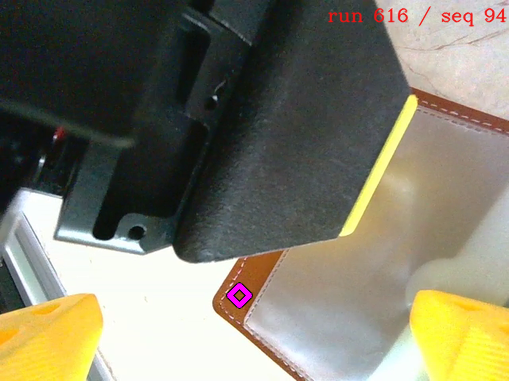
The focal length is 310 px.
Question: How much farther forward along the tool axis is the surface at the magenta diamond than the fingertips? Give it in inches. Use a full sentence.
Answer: Looking down the gripper's axis, the fingertips are behind the surface at the magenta diamond by 1.3 inches.

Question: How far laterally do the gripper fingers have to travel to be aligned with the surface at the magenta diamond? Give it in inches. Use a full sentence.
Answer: Measured left/right from the fingertips, the surface at the magenta diamond sits 0.3 inches to the left.

